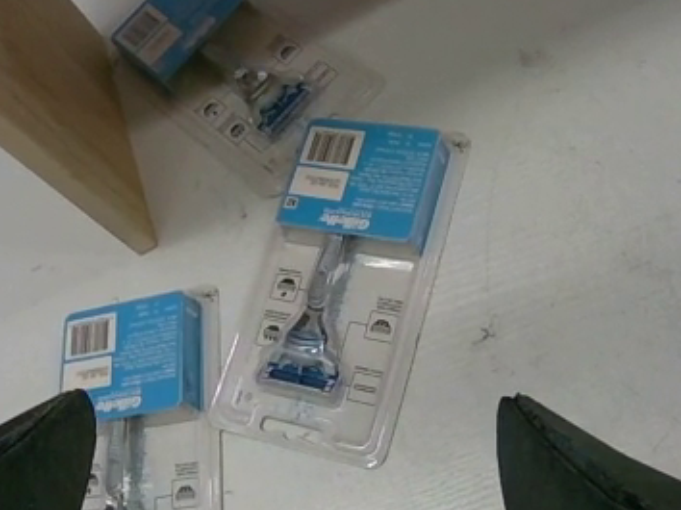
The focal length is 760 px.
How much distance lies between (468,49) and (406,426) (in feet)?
0.764

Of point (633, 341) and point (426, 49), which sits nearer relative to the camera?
point (633, 341)

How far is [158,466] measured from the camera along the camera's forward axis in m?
0.413

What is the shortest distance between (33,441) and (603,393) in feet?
1.001

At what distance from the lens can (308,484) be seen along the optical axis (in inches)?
15.24

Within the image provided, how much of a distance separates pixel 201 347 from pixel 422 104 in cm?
19.6

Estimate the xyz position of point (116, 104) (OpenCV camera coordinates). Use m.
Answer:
(-0.157, -0.104, 0.535)

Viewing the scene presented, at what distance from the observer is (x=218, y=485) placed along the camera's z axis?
0.400 m

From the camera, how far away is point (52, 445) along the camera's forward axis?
121 millimetres

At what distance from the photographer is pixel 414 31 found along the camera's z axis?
49.0cm

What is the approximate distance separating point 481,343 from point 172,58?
0.285m

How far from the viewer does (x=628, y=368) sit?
0.363 m

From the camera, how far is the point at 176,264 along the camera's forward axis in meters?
0.472

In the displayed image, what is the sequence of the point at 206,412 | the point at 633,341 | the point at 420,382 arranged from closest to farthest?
the point at 633,341, the point at 420,382, the point at 206,412

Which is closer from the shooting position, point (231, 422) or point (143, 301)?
point (231, 422)

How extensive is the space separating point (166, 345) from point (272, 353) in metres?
0.062

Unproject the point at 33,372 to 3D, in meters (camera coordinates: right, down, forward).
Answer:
(-0.195, 0.075, 0.471)

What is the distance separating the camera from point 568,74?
0.442 m

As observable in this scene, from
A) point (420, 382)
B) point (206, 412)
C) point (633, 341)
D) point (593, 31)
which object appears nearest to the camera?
point (633, 341)

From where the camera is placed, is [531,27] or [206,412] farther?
[531,27]

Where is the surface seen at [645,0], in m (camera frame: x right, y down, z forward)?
(0.174, -0.144, 0.447)

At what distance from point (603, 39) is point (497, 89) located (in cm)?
6.5

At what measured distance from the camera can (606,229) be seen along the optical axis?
15.59 inches
